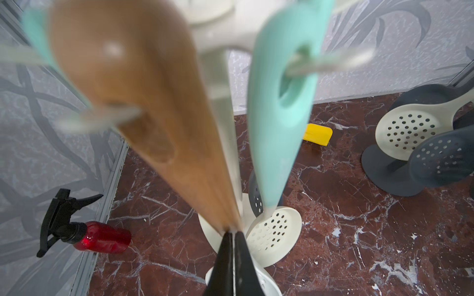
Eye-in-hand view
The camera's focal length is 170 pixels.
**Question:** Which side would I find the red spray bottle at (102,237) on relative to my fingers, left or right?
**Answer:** left

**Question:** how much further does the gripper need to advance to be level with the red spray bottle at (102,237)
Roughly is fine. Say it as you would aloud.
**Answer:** fifteen centimetres

